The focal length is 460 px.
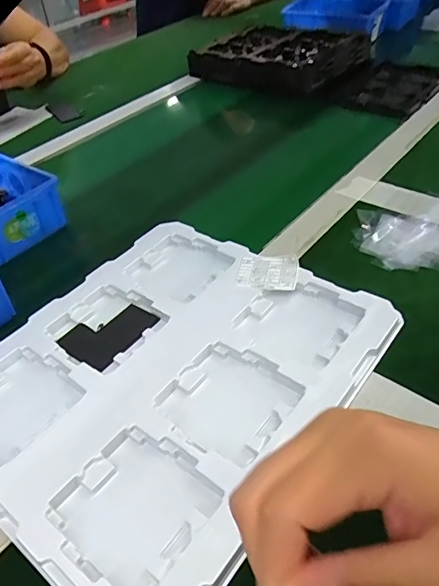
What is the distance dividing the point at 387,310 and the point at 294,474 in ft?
0.91

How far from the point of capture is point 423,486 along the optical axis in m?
0.15

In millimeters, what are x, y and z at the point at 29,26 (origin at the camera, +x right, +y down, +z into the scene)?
(-398, -558, 981)

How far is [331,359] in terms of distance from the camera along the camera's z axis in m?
0.37

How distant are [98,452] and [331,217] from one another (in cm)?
35.9

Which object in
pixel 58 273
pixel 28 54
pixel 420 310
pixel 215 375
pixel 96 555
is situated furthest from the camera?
pixel 28 54

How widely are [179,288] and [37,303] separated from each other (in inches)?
9.65

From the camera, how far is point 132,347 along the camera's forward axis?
1.321ft

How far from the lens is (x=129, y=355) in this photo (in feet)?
1.29

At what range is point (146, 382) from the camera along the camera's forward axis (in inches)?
14.52

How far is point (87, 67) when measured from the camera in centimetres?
106.8

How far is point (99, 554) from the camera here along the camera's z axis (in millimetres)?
282

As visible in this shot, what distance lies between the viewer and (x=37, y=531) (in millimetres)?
285

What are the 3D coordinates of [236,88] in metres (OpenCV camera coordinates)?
(0.031, -0.386, 0.890)

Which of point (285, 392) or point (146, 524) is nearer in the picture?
point (146, 524)

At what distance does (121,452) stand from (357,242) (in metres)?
0.32

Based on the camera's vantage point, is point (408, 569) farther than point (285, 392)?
No

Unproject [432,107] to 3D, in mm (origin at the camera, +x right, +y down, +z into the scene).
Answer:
(321, -279, 715)

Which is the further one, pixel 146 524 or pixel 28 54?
pixel 28 54

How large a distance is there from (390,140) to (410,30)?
26.22 inches

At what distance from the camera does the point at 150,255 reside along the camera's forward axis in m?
0.50

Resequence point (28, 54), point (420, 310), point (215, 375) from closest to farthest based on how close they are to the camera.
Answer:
point (215, 375) → point (420, 310) → point (28, 54)

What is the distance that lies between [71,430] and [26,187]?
0.36 meters
